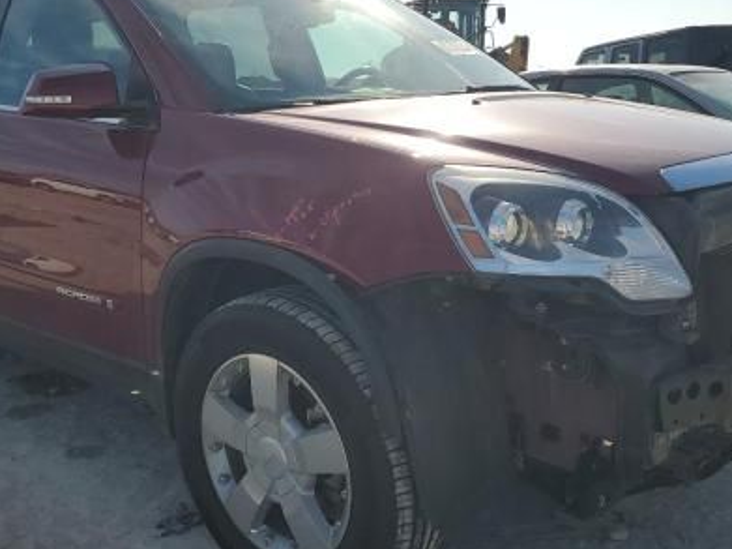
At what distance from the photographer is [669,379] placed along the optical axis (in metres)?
2.02

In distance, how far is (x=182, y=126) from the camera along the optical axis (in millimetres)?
2643

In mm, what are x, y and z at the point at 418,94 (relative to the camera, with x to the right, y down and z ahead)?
(175, -607, 3080)

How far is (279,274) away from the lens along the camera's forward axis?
2575mm

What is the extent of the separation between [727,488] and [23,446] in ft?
8.76

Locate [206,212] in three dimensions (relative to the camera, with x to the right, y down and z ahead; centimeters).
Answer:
(-45, -17, 253)

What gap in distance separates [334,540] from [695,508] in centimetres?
141

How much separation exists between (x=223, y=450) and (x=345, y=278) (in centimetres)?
74

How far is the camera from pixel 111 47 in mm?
2957

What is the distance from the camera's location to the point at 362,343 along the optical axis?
2.20 meters

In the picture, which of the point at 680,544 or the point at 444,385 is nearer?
the point at 444,385

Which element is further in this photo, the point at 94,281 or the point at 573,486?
the point at 94,281

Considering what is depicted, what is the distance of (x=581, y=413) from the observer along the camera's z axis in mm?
2071

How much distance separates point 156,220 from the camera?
2667mm

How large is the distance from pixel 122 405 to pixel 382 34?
1987 mm

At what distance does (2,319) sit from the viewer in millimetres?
3402

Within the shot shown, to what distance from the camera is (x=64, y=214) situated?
2953 millimetres

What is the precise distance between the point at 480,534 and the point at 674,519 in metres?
0.65

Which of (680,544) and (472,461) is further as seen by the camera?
(680,544)

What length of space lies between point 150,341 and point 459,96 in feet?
4.29

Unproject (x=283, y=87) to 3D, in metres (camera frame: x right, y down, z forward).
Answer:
(-0.26, -0.60, 2.89)
